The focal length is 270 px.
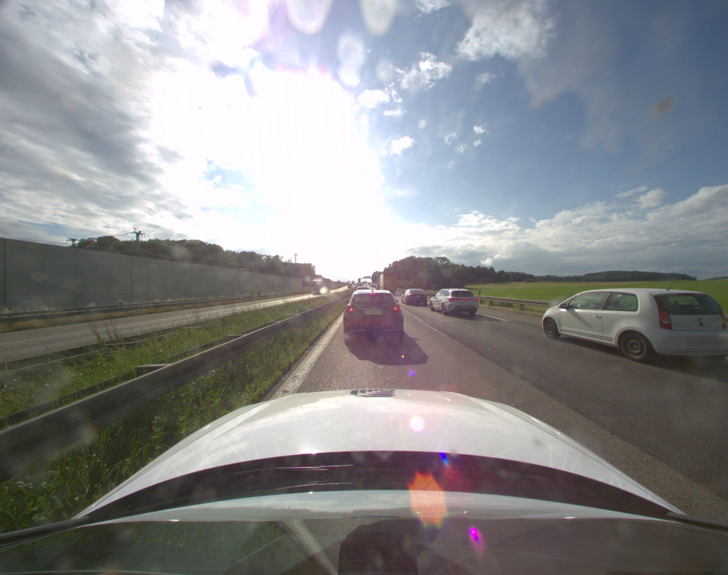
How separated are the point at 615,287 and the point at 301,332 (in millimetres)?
7668

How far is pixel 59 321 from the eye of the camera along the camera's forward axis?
1664 centimetres

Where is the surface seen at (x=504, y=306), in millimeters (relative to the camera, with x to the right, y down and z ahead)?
(9231, 1413, 18625)

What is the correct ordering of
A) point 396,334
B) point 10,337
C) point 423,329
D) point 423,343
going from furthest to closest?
point 10,337, point 423,329, point 396,334, point 423,343

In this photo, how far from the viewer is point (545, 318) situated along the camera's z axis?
8.13 m

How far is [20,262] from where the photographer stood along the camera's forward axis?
19.7 meters

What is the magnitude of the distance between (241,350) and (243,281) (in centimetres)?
5671

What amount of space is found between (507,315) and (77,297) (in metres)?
33.8

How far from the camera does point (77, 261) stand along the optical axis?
23651 millimetres

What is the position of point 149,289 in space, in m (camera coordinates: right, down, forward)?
(-25.35, 0.35, 31.48)

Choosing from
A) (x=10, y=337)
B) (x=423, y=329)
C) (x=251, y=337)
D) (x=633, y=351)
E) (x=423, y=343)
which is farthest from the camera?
(x=10, y=337)

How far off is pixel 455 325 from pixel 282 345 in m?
6.96

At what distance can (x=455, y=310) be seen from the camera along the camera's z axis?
1401 centimetres

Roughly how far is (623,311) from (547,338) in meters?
2.27

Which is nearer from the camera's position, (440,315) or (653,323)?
(653,323)

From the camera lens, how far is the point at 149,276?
3151 cm

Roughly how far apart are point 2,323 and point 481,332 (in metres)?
23.3

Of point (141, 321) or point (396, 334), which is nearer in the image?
point (396, 334)

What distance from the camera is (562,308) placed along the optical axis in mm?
7487

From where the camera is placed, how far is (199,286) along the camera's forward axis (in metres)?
40.9

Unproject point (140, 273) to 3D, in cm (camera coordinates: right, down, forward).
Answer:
(-2540, -137, 3029)

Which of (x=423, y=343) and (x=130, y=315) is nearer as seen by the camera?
(x=423, y=343)

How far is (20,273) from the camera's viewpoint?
1964cm
